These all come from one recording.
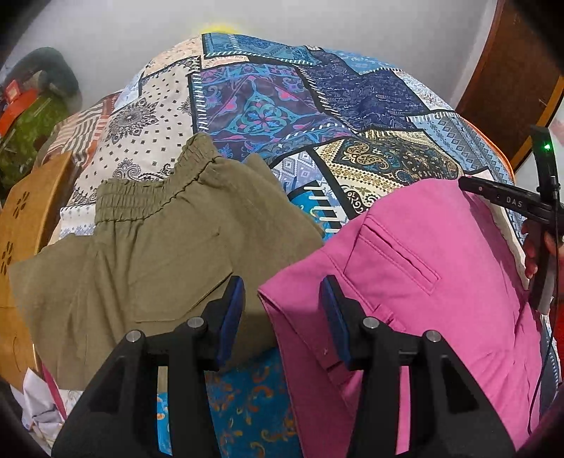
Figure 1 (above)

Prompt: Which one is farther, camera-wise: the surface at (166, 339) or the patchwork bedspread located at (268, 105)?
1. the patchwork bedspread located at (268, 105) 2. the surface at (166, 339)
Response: 1

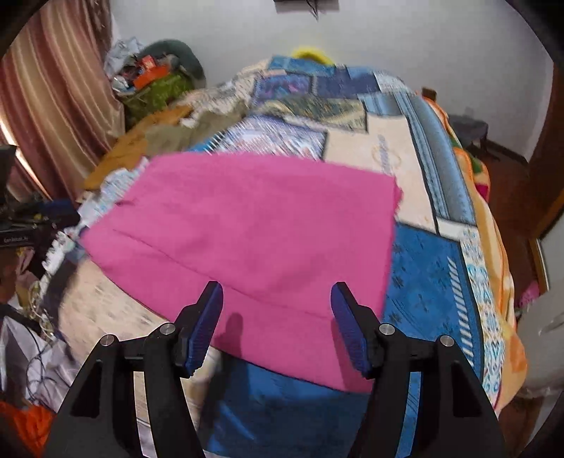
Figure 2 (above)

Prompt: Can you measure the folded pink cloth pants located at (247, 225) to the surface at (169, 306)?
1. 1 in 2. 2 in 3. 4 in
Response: 3

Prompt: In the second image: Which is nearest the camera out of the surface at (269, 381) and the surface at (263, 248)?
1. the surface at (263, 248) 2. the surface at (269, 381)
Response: 2

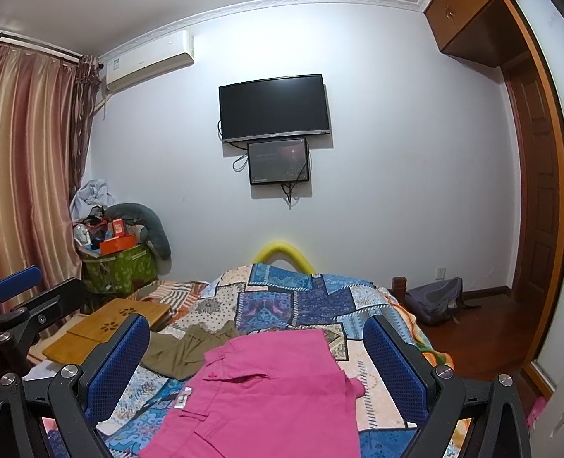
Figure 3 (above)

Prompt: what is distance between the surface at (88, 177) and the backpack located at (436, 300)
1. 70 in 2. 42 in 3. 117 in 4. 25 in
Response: 3

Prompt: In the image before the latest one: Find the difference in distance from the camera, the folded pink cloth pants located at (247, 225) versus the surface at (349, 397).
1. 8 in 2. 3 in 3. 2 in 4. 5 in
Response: 2

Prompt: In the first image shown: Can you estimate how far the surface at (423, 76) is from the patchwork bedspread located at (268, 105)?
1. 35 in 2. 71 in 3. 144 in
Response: 2

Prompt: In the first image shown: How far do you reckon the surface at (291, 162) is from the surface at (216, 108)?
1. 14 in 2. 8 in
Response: 2

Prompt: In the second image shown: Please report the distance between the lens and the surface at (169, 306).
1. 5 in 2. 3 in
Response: 1

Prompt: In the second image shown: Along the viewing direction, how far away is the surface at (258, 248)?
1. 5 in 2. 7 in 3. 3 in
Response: 2

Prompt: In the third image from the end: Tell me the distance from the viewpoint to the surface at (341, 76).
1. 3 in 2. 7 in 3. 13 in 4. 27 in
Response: 3

